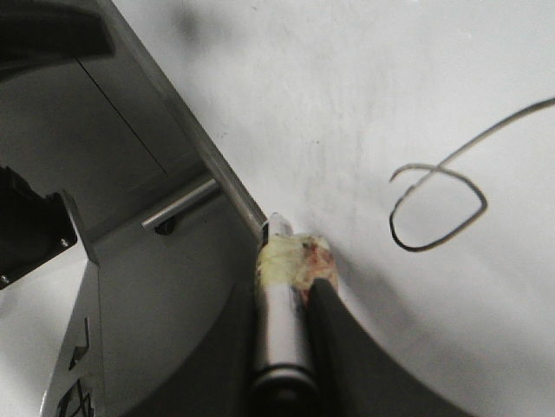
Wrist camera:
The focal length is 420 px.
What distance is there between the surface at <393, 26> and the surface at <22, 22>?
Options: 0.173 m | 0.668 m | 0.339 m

0.173 m

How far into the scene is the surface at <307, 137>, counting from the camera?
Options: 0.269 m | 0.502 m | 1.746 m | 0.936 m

0.269 m

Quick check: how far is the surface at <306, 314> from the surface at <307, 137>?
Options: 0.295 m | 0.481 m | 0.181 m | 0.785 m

0.181 m

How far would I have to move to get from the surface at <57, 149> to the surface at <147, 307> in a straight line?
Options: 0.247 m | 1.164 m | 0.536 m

0.536 m

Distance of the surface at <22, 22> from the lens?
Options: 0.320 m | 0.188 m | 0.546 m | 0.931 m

0.188 m

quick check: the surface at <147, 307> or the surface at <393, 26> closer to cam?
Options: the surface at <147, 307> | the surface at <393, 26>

the surface at <393, 26>

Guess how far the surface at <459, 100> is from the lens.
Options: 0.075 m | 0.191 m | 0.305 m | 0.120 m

0.191 m

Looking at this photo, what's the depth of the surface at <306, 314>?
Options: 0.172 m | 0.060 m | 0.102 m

0.102 m

